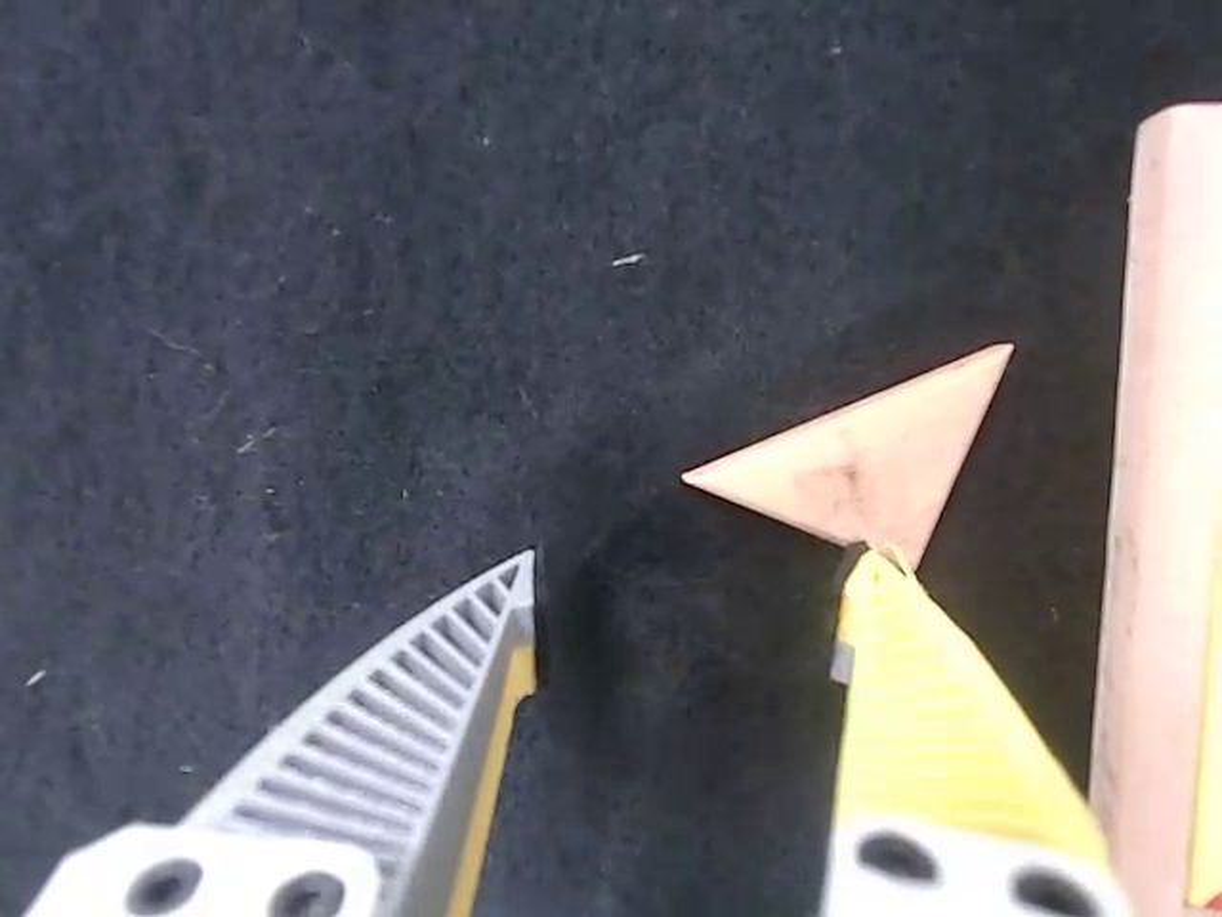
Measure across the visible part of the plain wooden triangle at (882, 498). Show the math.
Real size ≈ 2.5 cm
Opposite edges: (844, 405), (911, 568)
Apparent size = √((911 − 844)² + (568 − 405)²) = 176 px
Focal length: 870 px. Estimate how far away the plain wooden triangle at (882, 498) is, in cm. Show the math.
Depth = focal length × real size / apparent size = 870 × 2.5 / 176 = 12.4 cm
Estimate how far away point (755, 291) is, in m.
0.125
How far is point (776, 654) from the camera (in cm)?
12.8
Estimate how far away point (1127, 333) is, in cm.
12.3
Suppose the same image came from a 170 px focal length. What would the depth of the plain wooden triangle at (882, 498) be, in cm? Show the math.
Depth = focal length × real size / apparent size = 170 × 2.5 / 176 = 2.4 cm
